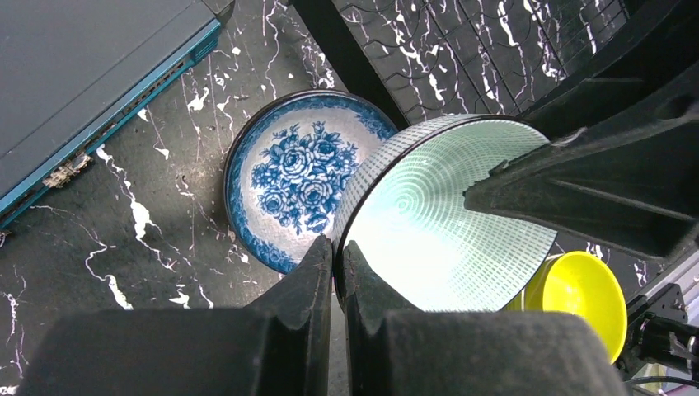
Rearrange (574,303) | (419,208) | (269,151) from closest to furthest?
(419,208) < (269,151) < (574,303)

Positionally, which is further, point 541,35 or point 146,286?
point 541,35

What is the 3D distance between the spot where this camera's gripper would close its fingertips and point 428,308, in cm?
5.9

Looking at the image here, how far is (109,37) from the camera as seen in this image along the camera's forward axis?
0.22m

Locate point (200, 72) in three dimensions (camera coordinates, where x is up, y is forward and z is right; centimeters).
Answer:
(10.4, 28.5, -11.5)

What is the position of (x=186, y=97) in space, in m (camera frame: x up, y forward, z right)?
(0.082, 0.281, -0.124)

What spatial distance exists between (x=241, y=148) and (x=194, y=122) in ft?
0.34

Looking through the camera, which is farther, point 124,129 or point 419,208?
point 124,129

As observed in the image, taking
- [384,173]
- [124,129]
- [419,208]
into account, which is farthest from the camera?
[124,129]

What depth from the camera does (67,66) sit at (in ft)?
0.71

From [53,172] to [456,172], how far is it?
0.24 m

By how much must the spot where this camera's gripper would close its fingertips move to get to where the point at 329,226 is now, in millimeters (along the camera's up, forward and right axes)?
(-1, 123, -8)

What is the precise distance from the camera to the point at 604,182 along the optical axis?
13.8 cm

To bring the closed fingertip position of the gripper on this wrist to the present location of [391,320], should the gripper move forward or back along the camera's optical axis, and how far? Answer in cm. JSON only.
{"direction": "back", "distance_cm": 11.5}

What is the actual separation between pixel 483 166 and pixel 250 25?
0.786 feet

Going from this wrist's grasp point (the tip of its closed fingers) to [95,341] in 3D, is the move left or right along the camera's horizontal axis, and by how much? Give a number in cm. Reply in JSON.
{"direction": "left", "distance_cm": 2.0}

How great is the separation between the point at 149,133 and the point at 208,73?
67 millimetres

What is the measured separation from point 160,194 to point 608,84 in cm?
28.4

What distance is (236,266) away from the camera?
0.29 metres

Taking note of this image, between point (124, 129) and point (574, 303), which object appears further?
point (574, 303)

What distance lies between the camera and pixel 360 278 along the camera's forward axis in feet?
0.32

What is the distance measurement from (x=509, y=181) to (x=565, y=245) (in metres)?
0.37

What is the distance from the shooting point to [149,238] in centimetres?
27.1

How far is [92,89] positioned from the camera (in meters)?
0.22

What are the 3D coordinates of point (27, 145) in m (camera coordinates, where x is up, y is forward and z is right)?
(0.033, 0.208, -0.187)

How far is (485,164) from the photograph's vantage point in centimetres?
16.0

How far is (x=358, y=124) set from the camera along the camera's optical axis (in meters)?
0.23
